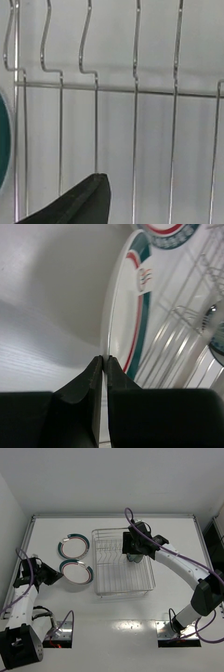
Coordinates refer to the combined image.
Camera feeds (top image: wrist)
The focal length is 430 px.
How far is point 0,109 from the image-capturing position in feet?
1.27

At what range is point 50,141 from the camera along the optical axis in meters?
0.37

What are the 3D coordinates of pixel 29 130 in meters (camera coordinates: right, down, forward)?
(-0.068, 0.016, 0.379)

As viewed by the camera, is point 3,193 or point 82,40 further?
point 3,193

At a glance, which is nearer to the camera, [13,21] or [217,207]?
[217,207]

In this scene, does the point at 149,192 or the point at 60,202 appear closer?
the point at 60,202

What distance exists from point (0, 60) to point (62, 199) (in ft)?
0.93

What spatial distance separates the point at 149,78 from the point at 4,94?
5.12 inches

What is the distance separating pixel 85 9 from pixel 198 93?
0.371 ft

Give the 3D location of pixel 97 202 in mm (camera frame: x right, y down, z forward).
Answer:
(-4, 28, 134)

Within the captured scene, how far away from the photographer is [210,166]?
0.32 meters

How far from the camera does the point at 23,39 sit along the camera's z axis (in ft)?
1.23

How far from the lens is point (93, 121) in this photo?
0.36 meters

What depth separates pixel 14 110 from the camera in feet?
1.25

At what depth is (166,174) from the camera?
337mm

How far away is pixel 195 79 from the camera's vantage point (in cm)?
32.2

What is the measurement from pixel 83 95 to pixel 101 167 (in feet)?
0.20
